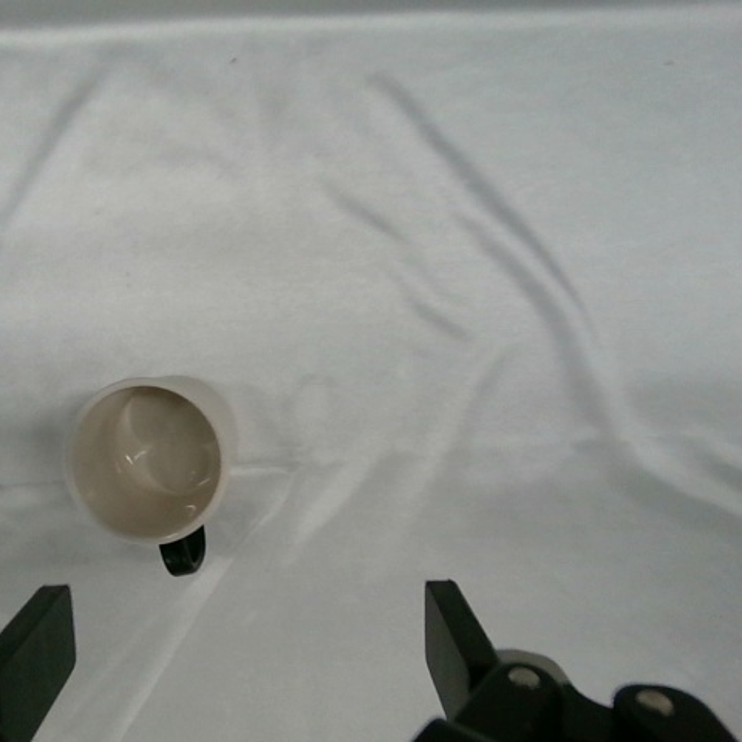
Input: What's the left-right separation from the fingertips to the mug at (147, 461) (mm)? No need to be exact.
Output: left by 86 mm
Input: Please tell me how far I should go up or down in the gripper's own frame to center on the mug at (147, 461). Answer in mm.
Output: down by 30 mm
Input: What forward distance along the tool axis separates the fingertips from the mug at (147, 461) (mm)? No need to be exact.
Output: 248 mm
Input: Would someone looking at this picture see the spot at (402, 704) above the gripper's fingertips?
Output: no
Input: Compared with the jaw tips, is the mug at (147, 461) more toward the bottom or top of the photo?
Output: top
